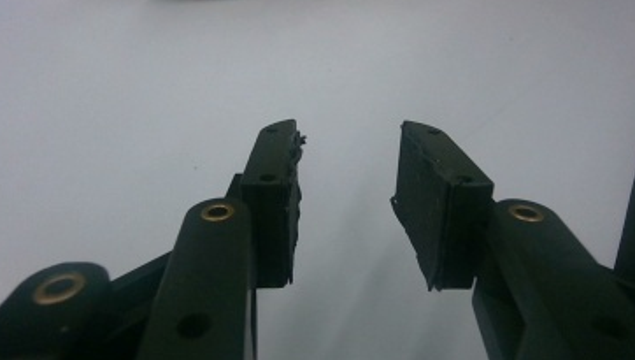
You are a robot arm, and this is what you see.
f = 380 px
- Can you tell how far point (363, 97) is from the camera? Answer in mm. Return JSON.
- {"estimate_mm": 195}
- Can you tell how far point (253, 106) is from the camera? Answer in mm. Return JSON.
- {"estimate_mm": 198}
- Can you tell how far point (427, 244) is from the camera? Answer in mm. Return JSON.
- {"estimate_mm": 89}
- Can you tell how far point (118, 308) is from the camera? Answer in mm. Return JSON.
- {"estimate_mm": 66}
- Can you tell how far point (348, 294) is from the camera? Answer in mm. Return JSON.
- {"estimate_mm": 138}
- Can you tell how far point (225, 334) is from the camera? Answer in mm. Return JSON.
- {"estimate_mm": 52}
